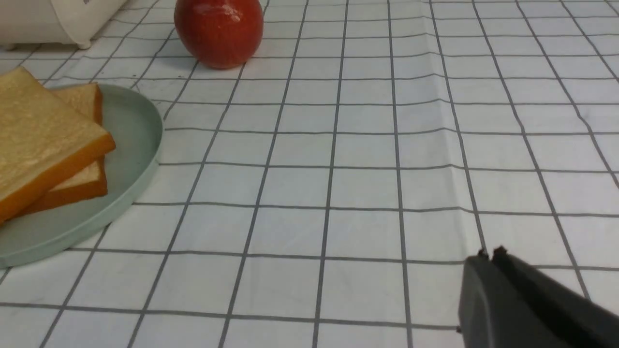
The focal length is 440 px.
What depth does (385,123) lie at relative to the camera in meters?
0.347

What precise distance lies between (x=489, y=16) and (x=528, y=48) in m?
0.076

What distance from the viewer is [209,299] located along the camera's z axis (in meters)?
0.242

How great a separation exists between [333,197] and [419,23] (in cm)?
26.9

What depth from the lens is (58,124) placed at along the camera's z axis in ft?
0.992

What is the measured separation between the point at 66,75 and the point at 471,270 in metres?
0.448

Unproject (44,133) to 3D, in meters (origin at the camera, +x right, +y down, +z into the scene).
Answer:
(-0.185, -0.033, 0.296)

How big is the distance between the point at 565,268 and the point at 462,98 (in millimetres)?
170

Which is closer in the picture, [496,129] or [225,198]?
[225,198]

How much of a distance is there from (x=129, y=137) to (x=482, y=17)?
373 millimetres

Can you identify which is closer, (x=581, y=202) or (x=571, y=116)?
(x=581, y=202)

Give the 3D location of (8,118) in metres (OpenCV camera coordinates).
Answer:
(-0.214, -0.044, 0.303)

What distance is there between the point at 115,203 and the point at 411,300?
18.9 centimetres

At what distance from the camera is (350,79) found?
1.303ft

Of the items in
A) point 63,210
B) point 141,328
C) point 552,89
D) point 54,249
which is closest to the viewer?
point 141,328

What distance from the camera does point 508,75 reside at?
0.386 m

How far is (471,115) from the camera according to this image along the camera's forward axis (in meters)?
0.347

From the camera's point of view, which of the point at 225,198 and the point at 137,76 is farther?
the point at 137,76

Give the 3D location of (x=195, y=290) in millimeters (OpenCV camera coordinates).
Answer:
(-69, 61, 247)

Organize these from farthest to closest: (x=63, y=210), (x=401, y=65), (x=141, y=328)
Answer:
(x=401, y=65) > (x=63, y=210) > (x=141, y=328)

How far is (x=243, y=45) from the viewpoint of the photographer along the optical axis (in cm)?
39.5

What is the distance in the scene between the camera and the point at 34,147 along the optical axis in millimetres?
288

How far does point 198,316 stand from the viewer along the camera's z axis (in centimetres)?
23.5
